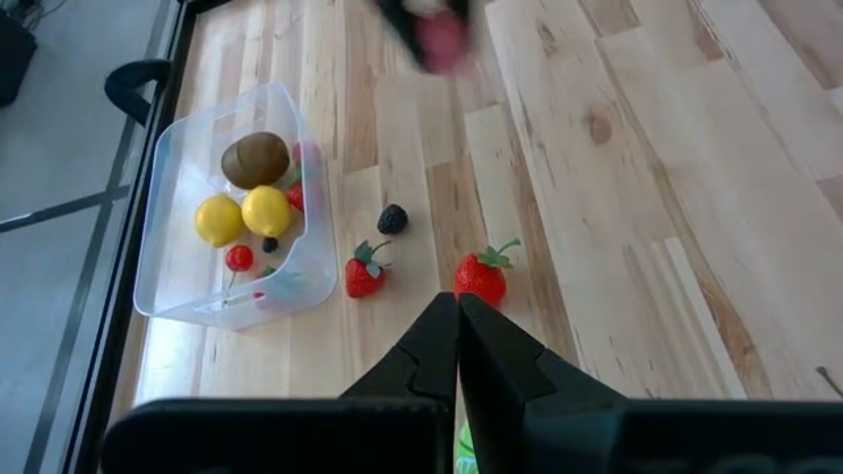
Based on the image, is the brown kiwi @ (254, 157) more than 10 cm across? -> no
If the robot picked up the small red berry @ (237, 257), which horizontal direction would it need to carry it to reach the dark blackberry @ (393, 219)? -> right
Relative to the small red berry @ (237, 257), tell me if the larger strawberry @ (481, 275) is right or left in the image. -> right
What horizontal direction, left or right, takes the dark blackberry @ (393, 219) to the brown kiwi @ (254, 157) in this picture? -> left
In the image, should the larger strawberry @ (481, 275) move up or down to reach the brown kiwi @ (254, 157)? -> up
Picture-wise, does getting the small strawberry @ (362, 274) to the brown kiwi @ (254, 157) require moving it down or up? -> up
